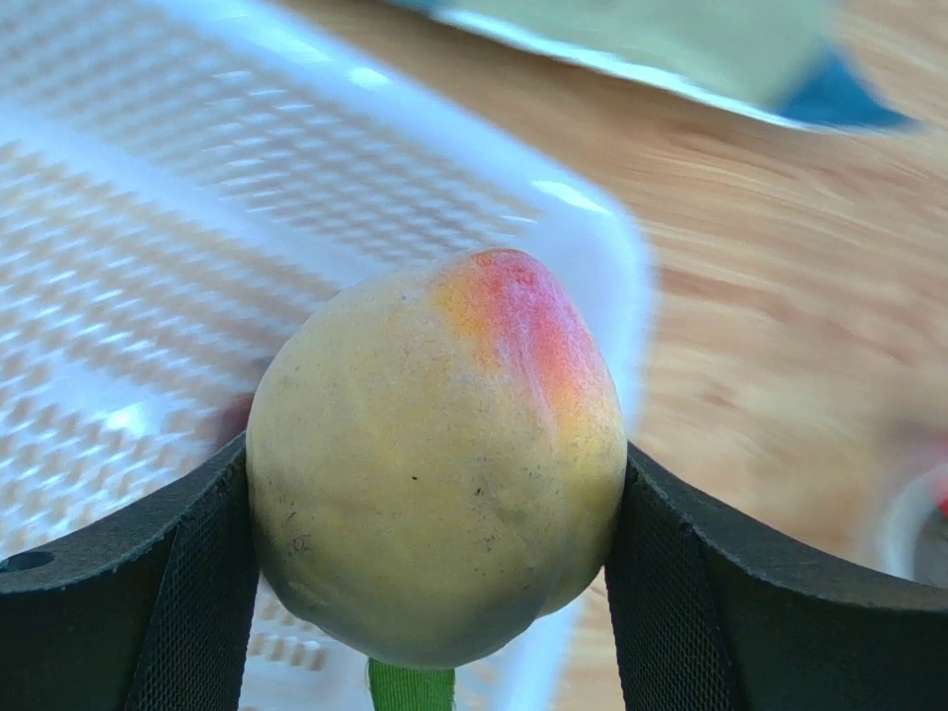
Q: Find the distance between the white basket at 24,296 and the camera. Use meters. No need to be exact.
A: It's 0.26 meters away.
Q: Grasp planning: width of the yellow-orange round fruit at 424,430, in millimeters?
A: Roughly 70 millimeters.
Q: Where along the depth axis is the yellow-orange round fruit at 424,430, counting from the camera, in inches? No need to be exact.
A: That's 4 inches.
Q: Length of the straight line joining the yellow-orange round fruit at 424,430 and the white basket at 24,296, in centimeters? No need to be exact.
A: About 24 centimeters.
